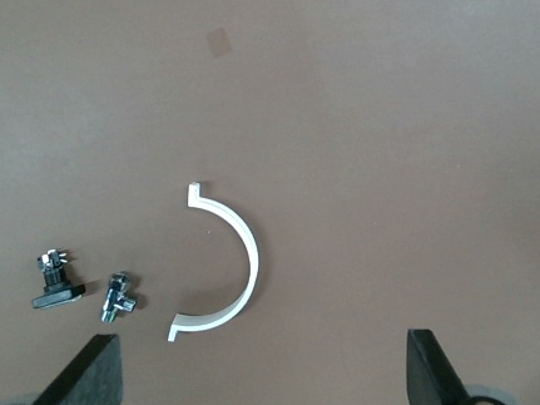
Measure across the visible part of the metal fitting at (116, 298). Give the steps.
Physical size ≈ 3.5 cm
Edge pixels: (106, 296), (135, 303)
Size in pixels = √((135 − 106)² + (303 − 296)²) = 30 px
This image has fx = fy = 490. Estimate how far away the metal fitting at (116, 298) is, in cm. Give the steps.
Distance = focal length × physical size ÷ size in pixels = 490 × 3.5 ÷ 30 = 57.2 cm
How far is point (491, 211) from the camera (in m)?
0.576
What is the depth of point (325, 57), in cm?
56.0
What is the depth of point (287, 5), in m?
0.554
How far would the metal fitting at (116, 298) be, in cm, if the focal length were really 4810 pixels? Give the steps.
Distance = focal length × physical size ÷ size in pixels = 4810 × 3.5 ÷ 30 = 561.2 cm
